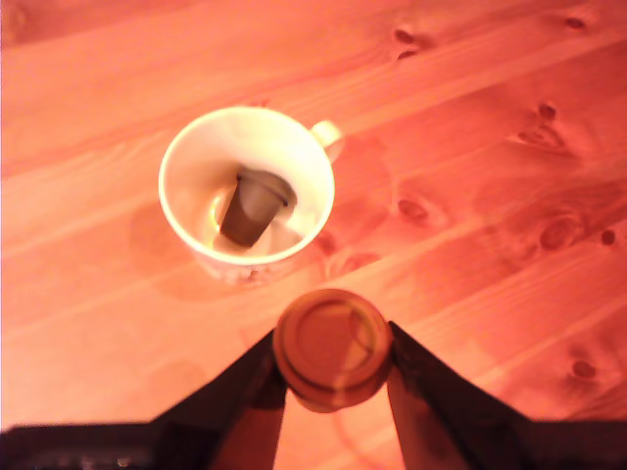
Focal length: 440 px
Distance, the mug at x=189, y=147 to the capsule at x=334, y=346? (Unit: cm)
15 cm
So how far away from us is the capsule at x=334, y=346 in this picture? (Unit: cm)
11 cm
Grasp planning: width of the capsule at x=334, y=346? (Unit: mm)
28 mm
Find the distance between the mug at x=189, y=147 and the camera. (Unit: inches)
9 in
